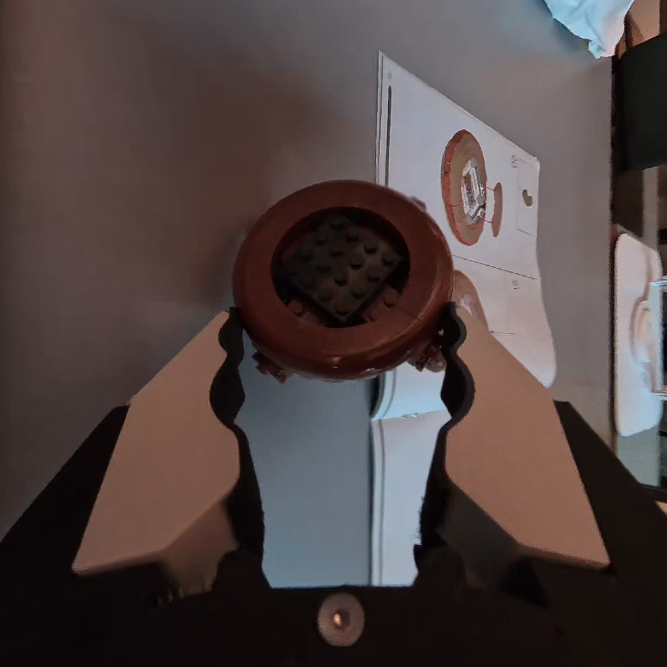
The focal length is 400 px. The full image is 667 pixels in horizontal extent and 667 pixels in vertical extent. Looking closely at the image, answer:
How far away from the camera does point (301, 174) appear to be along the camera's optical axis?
0.605ft

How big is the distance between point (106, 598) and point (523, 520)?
64mm

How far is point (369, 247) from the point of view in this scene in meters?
0.139

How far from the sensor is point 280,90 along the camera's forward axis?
17.8 cm

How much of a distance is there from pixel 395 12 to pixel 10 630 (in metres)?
0.285

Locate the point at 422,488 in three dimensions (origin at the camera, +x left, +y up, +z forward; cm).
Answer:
(-5.2, -8.9, 22.7)

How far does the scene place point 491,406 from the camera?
0.087 meters

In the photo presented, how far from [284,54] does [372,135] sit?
2.20 inches

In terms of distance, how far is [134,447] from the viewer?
0.263 feet

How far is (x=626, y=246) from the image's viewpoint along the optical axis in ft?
1.452

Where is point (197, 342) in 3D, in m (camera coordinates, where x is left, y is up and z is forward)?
(0.037, -0.003, 0.112)

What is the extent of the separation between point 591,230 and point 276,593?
45.0 centimetres

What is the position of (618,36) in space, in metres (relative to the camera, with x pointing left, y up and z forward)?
(-0.277, 0.287, 0.381)

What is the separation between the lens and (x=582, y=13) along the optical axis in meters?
0.333

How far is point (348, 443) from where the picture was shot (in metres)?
0.198

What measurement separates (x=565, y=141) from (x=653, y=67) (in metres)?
0.186

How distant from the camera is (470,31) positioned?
267mm

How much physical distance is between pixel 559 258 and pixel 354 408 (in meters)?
0.258
